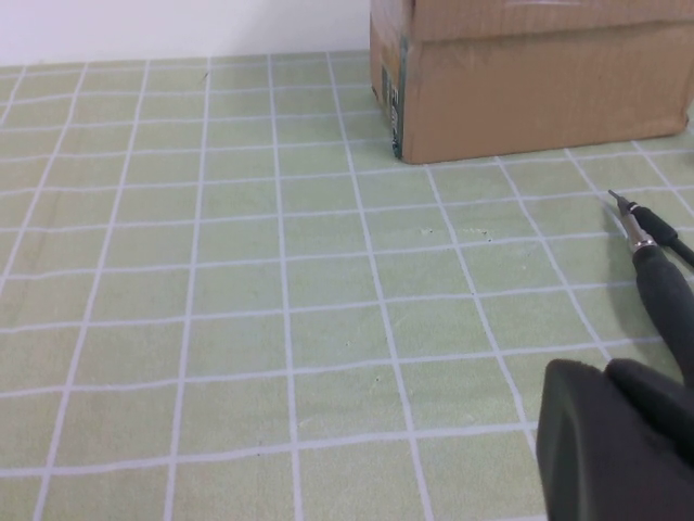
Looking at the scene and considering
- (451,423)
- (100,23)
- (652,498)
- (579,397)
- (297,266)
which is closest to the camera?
(652,498)

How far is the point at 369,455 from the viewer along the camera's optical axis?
270 mm

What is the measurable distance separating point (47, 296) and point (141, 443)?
113mm

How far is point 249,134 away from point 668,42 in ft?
0.895

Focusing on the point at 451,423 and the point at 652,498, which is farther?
the point at 451,423

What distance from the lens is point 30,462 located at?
0.269 m

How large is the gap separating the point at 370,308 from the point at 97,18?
36.4cm

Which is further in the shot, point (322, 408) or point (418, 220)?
point (418, 220)

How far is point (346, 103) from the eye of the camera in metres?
0.497

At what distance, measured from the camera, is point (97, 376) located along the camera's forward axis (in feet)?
0.995

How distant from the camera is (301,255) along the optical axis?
0.365 meters

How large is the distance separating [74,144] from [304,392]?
274 millimetres

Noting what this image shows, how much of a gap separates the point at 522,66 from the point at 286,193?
160 mm

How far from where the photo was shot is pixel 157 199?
409mm

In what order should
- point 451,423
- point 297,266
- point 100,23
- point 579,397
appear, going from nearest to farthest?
point 579,397 < point 451,423 < point 297,266 < point 100,23

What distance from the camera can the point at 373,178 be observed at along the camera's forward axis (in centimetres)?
42.2

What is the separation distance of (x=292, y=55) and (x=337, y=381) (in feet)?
1.161

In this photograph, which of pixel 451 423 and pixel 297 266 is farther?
pixel 297 266

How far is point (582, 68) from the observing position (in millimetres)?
402

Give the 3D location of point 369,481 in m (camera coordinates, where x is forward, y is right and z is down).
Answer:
(0.261, 0.010, 0.082)

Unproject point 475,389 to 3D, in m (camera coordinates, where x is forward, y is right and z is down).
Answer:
(0.294, 0.059, 0.051)

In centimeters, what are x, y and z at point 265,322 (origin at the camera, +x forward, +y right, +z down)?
(32.7, -3.9, 2.4)

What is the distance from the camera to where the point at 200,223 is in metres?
0.390
